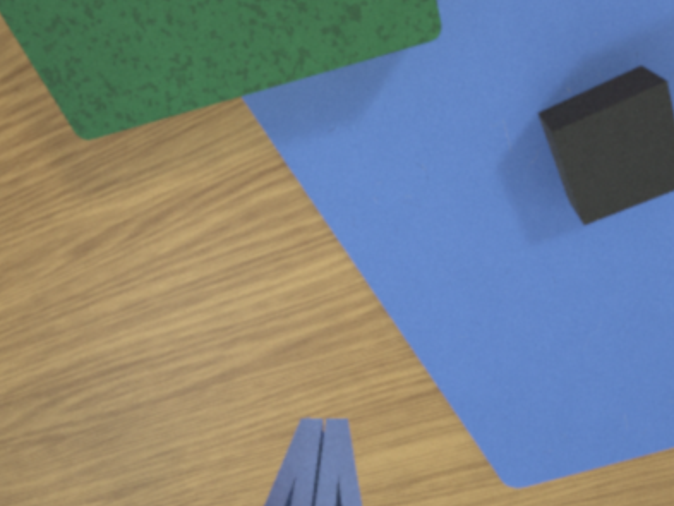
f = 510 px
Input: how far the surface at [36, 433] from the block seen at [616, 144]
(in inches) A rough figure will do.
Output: 13
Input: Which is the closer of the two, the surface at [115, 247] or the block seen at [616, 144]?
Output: block seen at [616, 144]
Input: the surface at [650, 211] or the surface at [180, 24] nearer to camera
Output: surface at [180, 24]
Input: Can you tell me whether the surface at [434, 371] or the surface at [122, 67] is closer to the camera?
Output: surface at [122, 67]
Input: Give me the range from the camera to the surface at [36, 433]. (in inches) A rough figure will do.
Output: 12
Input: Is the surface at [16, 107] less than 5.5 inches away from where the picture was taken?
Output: no
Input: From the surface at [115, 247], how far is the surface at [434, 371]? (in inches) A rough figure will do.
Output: 6
